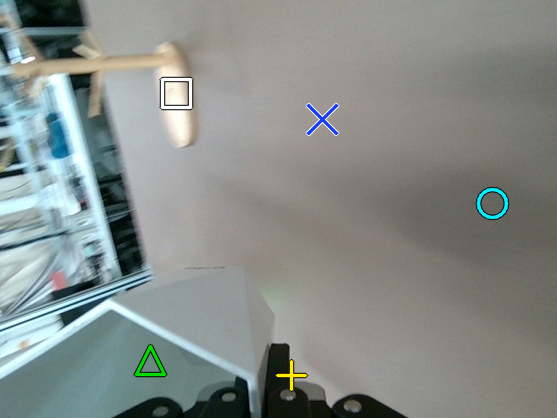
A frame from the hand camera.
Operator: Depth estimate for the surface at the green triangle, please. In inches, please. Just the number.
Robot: 7
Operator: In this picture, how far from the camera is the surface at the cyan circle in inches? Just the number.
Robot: 13
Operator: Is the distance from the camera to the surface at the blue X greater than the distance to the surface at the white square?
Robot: No.
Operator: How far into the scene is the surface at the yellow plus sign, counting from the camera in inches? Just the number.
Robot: 31
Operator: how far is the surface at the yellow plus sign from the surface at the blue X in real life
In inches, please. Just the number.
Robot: 21
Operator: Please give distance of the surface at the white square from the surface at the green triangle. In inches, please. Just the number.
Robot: 30
